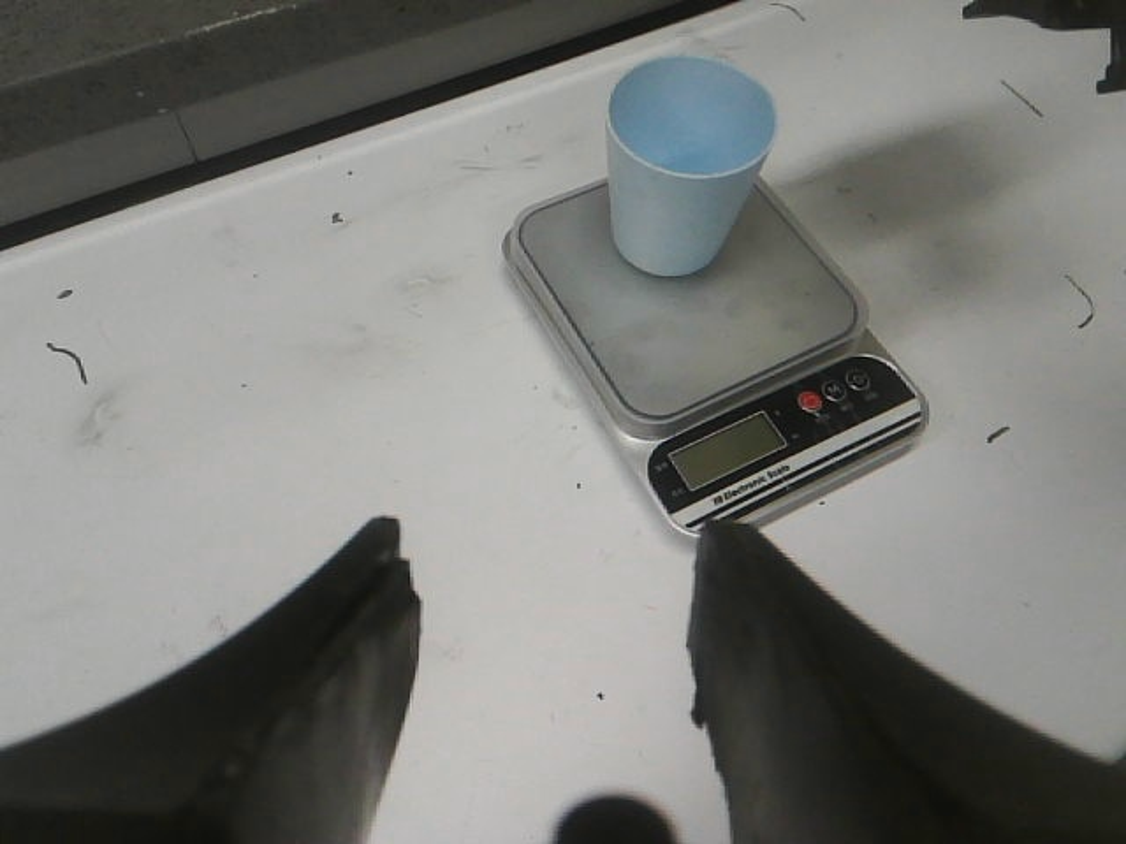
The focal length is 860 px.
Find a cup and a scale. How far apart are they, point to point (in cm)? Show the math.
Cup: pixel (690, 122), depth ~ 41.6 cm
Scale: pixel (745, 387), depth ~ 40.7 cm
Difference in the image plane ~ 13.0 cm
Depth difference = 41.6 - 40.7 = 0.9 cm
Straight-line distance = sqrt(difference in the image plane**2 + depth difference**2) = sqrt(13.0**2 + 0.9**2) = 13.0 cm
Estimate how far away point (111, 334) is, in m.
0.450
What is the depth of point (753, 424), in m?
0.410
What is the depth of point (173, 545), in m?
0.391
